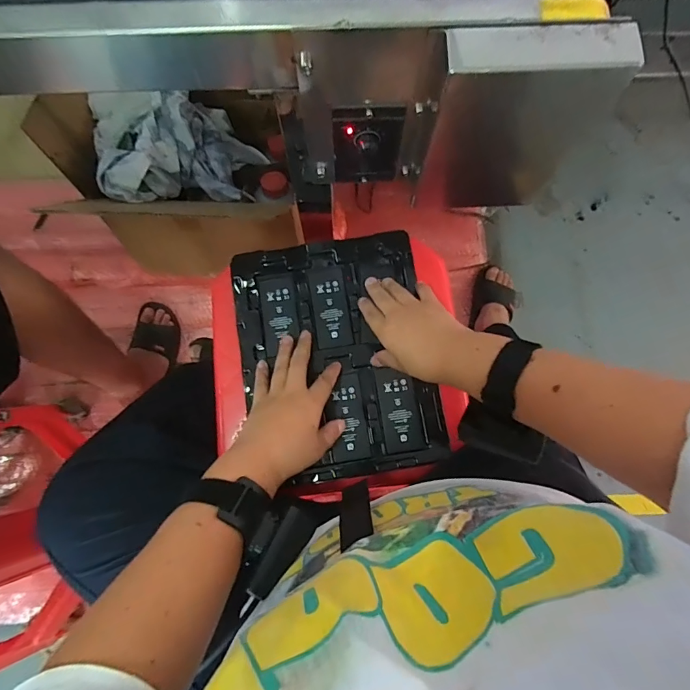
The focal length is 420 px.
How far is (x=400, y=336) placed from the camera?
0.409 meters

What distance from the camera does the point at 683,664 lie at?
0.415 ft

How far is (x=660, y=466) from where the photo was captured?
0.245m

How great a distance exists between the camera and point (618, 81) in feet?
3.515

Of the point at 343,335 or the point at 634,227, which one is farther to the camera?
the point at 634,227

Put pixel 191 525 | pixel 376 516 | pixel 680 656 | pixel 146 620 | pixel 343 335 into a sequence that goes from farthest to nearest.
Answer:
pixel 343 335 > pixel 376 516 > pixel 191 525 > pixel 146 620 > pixel 680 656

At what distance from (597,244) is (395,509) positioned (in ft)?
3.465

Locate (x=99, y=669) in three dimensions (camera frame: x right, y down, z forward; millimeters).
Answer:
(-121, 159, 205)

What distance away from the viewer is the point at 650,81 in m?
1.090

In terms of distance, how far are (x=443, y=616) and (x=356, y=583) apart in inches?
1.71

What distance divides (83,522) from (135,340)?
65.5 cm

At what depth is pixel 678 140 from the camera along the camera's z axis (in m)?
1.112

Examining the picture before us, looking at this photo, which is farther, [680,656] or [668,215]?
[668,215]

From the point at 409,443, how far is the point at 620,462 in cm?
23.3

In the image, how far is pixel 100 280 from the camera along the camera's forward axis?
1.001m

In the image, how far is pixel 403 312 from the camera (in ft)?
1.381

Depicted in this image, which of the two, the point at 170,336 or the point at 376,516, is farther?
the point at 170,336

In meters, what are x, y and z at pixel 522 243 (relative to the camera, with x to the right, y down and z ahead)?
(0.452, -0.258, 1.067)

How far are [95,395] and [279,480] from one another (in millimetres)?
857

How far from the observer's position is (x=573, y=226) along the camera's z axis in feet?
3.616

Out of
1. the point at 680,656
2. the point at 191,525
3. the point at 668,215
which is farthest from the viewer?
the point at 668,215

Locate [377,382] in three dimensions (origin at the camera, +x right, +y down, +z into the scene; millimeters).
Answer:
(37, 43, 486)

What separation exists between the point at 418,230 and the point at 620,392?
82.2cm
